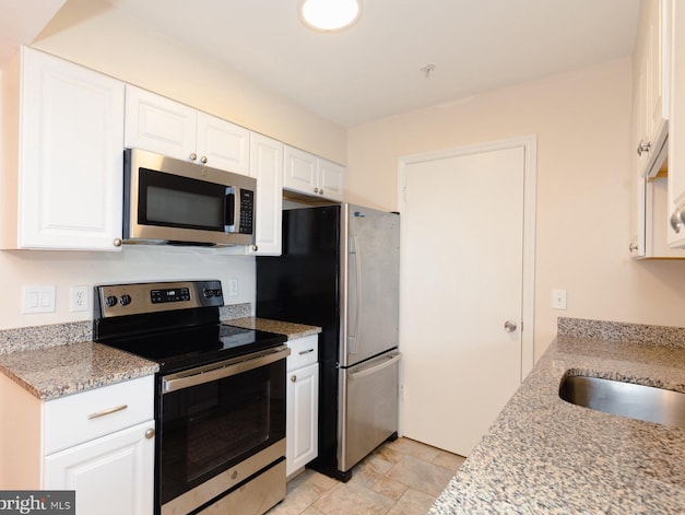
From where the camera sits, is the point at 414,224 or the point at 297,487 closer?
the point at 297,487

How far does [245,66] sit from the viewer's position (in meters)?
2.16

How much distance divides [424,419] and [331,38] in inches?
97.7

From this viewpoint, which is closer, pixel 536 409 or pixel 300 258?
pixel 536 409

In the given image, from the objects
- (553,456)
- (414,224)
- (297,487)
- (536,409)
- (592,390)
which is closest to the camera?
(553,456)

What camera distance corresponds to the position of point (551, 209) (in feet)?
7.43

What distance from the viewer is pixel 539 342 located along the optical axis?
228cm

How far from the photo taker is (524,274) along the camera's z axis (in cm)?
233

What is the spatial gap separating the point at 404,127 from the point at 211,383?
220 centimetres

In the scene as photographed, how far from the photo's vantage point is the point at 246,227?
2.09m

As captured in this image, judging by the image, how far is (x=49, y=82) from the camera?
56.5 inches

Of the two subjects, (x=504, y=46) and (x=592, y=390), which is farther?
(x=504, y=46)

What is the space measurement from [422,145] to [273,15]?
139 centimetres

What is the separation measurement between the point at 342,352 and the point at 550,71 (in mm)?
2058

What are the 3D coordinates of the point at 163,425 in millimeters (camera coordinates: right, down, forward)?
(-717, 672, 1500)

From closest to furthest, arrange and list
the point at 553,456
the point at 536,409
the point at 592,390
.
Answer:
1. the point at 553,456
2. the point at 536,409
3. the point at 592,390

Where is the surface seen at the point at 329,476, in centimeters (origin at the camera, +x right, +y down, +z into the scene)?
(-8, 132, 228)

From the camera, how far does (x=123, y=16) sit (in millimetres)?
1687

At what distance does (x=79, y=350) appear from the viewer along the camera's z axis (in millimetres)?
1639

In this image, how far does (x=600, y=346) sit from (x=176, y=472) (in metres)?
2.09

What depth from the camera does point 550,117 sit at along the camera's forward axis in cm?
227

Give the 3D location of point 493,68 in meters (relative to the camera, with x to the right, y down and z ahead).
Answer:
(0.87, -1.09, 2.16)

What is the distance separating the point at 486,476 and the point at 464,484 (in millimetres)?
59
